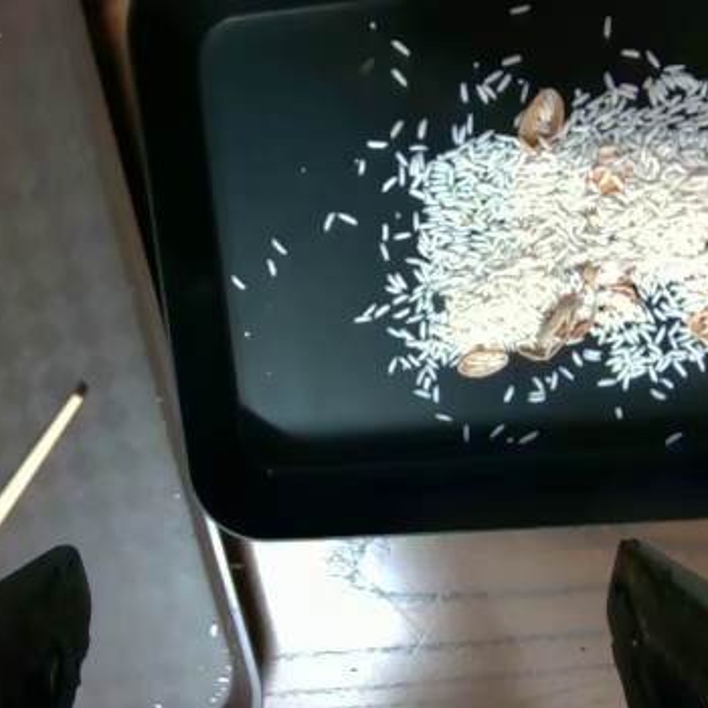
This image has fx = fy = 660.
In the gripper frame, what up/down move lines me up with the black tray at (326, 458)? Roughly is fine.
0.07 m down

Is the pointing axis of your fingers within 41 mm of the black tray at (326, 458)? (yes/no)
no

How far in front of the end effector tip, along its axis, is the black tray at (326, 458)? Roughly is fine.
approx. 0.15 m

